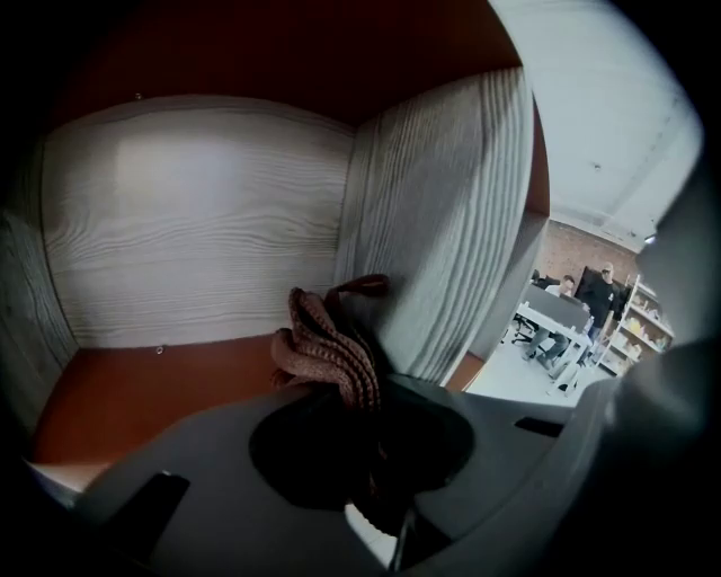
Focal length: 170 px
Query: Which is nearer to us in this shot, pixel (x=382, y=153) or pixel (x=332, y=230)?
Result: pixel (x=382, y=153)
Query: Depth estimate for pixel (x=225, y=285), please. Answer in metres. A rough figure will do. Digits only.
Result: 0.13
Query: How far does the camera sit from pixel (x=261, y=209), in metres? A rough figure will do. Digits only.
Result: 0.12
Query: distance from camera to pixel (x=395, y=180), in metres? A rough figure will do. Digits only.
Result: 0.10
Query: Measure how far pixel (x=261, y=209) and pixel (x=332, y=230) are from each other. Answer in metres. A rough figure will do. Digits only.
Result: 0.07
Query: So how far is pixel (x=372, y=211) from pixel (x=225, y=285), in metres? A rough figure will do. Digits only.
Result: 0.14
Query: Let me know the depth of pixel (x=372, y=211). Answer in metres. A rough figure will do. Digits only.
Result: 0.12
